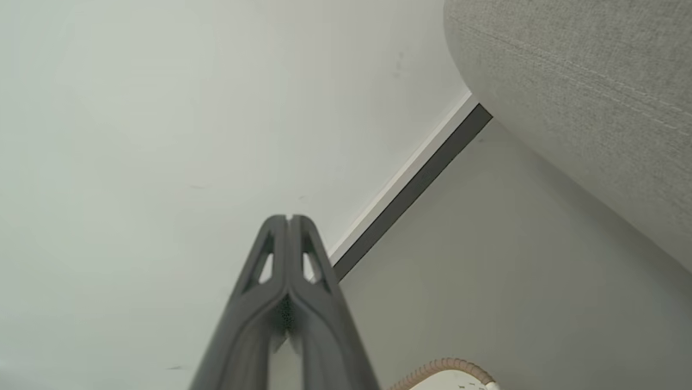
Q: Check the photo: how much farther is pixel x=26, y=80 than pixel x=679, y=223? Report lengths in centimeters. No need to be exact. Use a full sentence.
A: The depth gap between pixel x=679, y=223 and the farther pixel x=26, y=80 is 33 centimeters.
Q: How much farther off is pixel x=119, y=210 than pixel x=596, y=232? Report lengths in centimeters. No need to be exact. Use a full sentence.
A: The extra depth of pixel x=119, y=210 over pixel x=596, y=232 is 16 centimeters.
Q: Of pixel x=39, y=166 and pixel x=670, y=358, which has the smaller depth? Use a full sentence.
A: In this photo, of pixel x=39, y=166 and pixel x=670, y=358, the one closer to the camera is pixel x=670, y=358.
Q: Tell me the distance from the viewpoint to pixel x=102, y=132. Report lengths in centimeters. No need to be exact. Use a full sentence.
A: Pixel x=102, y=132 lies at roughly 63 centimeters from the camera.
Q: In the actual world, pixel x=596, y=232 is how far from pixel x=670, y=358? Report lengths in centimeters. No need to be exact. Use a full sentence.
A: The 3D distance between pixel x=596, y=232 and pixel x=670, y=358 comes to 16 centimeters.
